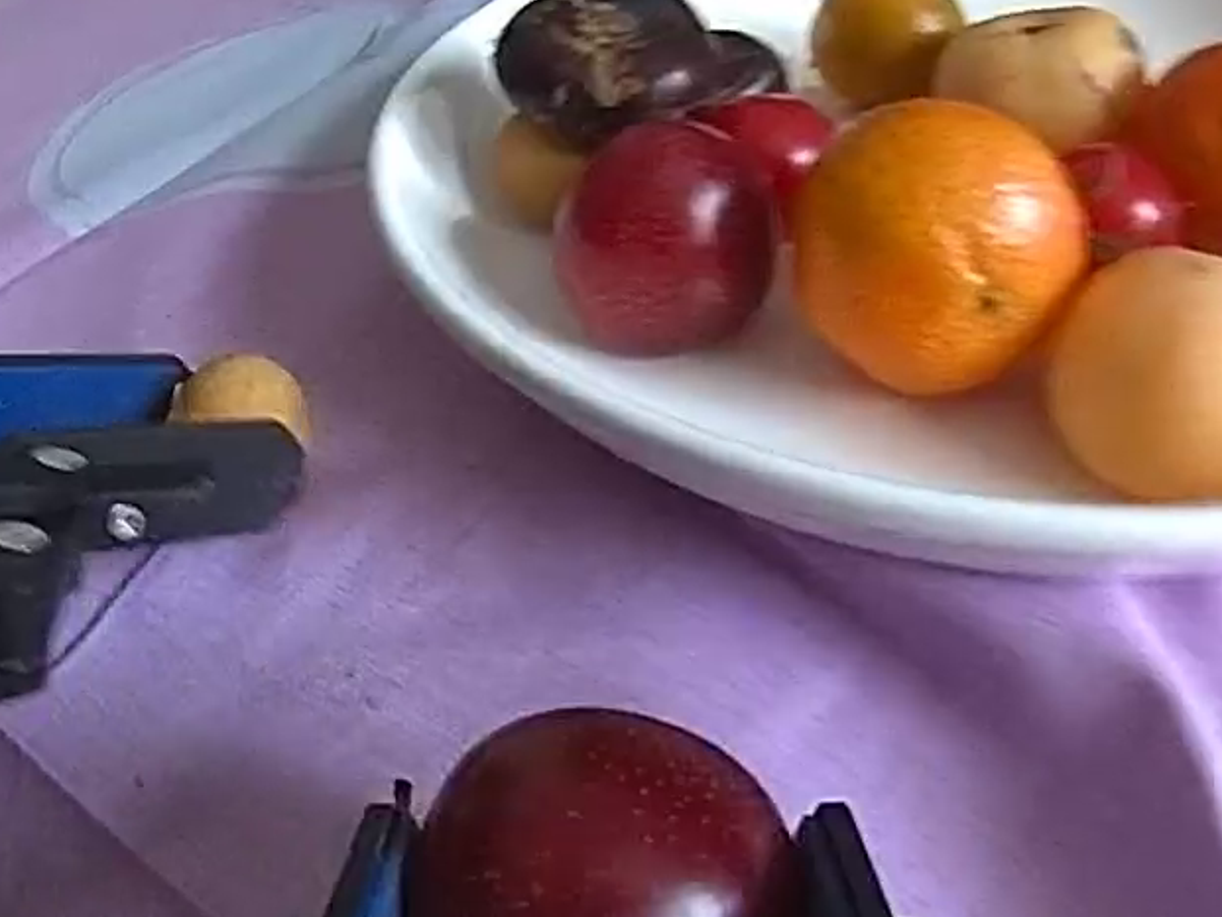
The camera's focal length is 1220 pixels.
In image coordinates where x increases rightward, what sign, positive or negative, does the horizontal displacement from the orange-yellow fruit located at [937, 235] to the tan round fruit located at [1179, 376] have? positive
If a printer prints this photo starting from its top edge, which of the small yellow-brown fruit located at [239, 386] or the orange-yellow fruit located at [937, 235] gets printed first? the orange-yellow fruit
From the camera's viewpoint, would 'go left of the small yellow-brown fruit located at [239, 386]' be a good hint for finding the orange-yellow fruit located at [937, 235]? no
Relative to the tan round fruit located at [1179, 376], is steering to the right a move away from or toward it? toward
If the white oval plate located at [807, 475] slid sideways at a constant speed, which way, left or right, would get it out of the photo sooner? right
